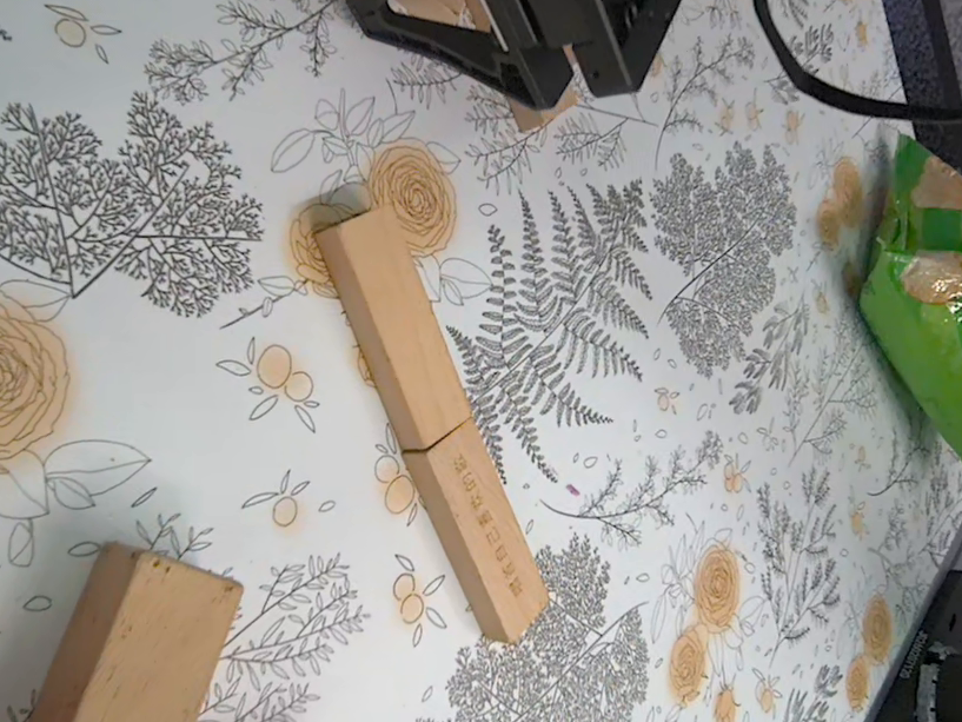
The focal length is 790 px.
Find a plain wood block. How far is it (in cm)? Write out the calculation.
Position in the image: (134, 666)
Edge pixels: (50, 668), (194, 720)
Apparent size = √((194 - 50)² + (720 - 668)²) = 153 px
True size ≈ 3.7 cm
Distance = focal length · true size / apparent size = 790 · 3.7 / 153 = 19.1 cm
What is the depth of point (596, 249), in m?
0.354
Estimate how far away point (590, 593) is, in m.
0.333
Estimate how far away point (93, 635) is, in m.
0.190
